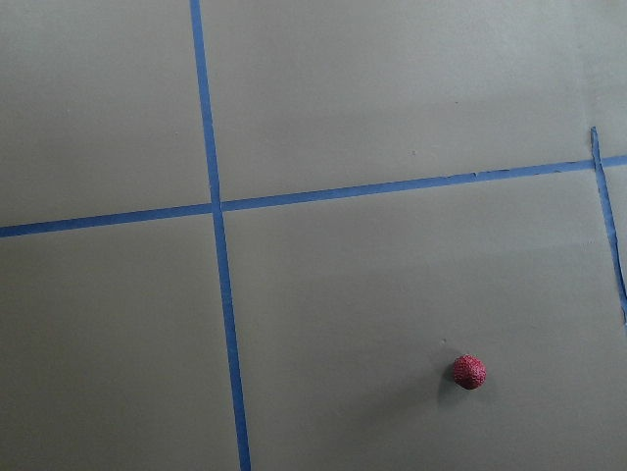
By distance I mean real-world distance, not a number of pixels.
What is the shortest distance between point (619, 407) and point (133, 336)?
0.482 metres

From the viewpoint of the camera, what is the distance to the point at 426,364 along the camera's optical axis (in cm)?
44.5

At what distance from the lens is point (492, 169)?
47.1 centimetres

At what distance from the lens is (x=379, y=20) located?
18.91 inches

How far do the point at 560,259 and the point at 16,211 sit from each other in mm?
540

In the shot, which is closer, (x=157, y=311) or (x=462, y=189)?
(x=157, y=311)

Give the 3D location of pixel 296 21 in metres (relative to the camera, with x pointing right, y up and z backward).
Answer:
(-0.018, 0.226, -0.474)

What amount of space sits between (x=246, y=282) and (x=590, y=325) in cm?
34.8

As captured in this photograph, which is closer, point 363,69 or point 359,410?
point 359,410

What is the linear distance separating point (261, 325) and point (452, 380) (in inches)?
7.62

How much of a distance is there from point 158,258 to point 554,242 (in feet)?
1.303

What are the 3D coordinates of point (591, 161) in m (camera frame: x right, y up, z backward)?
(0.292, 0.081, -0.479)

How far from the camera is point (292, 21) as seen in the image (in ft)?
1.554

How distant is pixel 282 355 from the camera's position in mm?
437

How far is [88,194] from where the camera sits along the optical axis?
0.441 meters

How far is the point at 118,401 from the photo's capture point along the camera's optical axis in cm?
42.2

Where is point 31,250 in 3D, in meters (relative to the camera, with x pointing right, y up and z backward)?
(-0.268, -0.012, -0.432)

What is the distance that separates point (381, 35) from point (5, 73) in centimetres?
38.1

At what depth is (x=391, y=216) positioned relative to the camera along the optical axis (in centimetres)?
45.9

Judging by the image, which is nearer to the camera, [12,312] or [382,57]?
[12,312]

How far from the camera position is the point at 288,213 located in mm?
452
